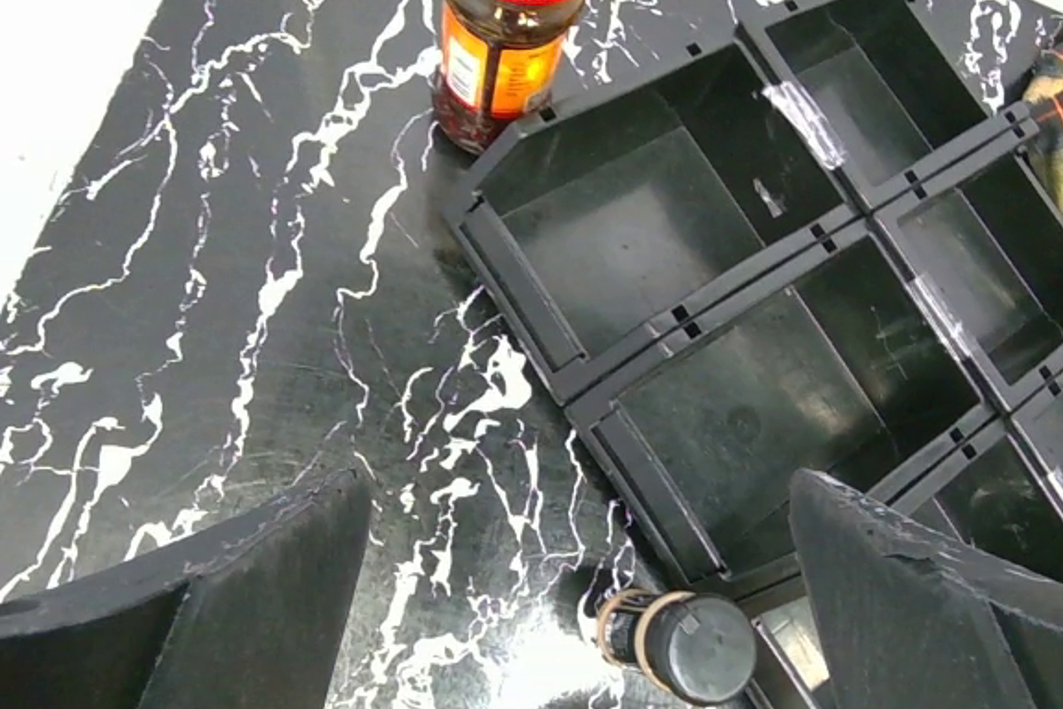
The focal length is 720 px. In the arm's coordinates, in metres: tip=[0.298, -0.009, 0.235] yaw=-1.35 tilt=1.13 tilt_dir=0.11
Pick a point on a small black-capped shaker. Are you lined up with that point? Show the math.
Small black-capped shaker: pixel (681, 641)
Spot straight below the gripper: (481, 536)
Error right in the picture ≈ 0.066 m
Error up in the picture ≈ -0.041 m
Picture right, in the arm's axes = (cos(yaw), sin(yaw)) = (cos(-1.35), sin(-1.35)) = (0.219, -0.976)
Picture up, in the arm's axes = (-sin(yaw), cos(yaw)) = (0.976, 0.219)
Move = error right × picture right + error up × picture up = 0.066 × (0.219, -0.976) + (-0.041) × (0.976, 0.219) = (-0.026, -0.073) m
Goal = tip + move = (0.298, -0.009) + (-0.026, -0.073) = (0.272, -0.082) m
Distance to move = √((-0.026)² + (-0.073)²) = 0.077 m
Lined up (within 0.02 m)? 0.077 ≥ 0.02, so no
